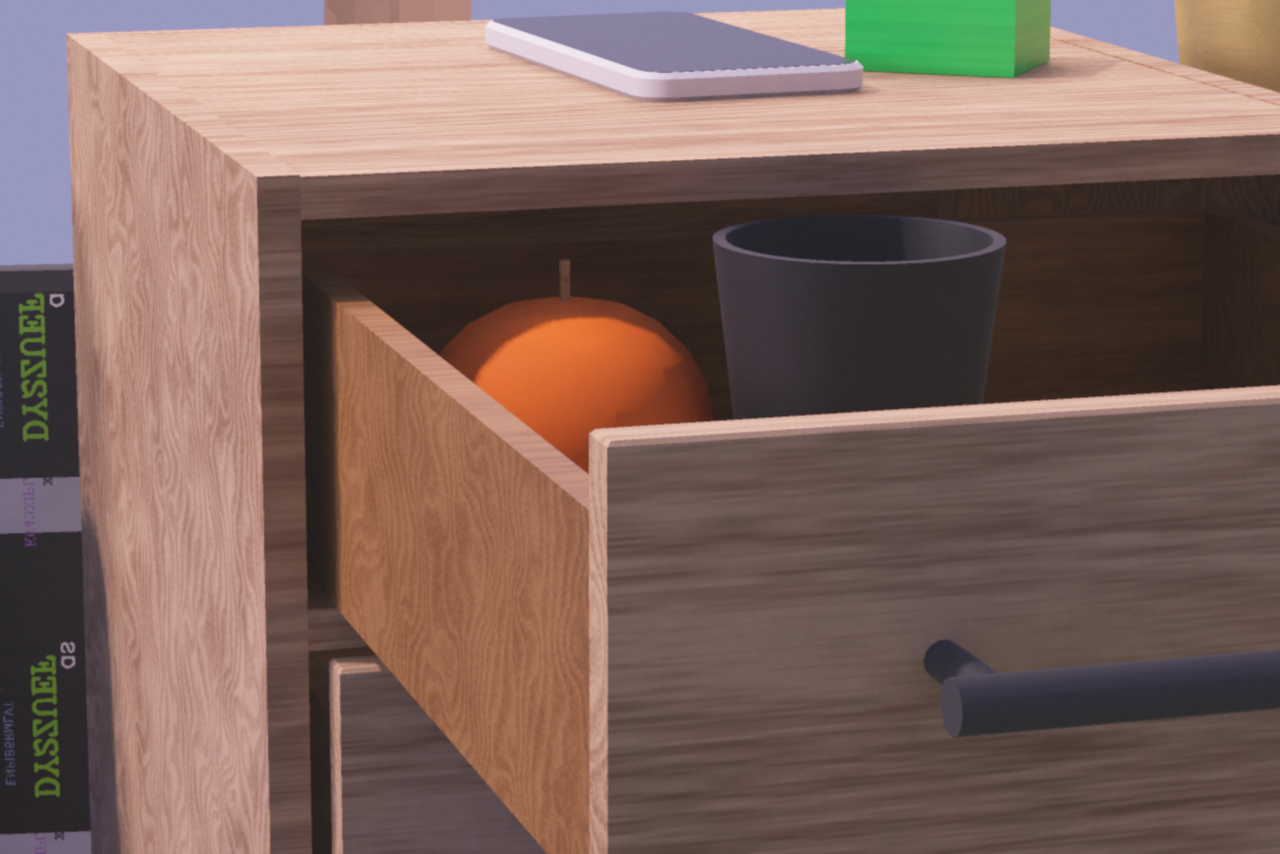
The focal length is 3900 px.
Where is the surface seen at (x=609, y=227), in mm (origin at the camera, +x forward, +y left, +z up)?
(1272, 10, 65)

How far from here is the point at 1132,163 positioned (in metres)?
0.99

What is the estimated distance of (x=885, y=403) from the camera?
922 millimetres

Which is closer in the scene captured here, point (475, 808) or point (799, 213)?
point (475, 808)

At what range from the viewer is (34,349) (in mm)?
1414

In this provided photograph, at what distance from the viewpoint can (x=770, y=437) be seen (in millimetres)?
716

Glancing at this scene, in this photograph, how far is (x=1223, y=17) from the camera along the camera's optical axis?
4.060 ft

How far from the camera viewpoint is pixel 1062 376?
106.5 centimetres

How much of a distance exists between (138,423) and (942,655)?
44.2 cm

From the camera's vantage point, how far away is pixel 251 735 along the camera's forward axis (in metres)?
0.98

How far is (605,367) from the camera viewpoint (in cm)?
94.0

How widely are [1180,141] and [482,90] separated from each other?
0.665ft

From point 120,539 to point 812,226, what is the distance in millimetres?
287

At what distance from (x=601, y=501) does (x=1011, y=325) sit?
0.36 meters

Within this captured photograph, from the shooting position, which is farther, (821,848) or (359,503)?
(359,503)

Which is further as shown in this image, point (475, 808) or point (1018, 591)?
point (475, 808)

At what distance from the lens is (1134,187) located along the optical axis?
1149 millimetres

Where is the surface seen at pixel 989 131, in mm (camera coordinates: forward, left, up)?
(1007, -90, 76)

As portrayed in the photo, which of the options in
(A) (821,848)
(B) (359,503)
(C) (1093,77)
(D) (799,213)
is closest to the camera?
(A) (821,848)

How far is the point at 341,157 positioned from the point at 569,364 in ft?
0.26

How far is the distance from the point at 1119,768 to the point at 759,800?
0.240ft

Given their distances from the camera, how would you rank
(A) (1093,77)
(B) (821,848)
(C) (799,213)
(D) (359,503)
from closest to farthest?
(B) (821,848), (D) (359,503), (A) (1093,77), (C) (799,213)

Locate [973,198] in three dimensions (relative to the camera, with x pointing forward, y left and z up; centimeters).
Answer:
(127.4, -10.9, 7.5)
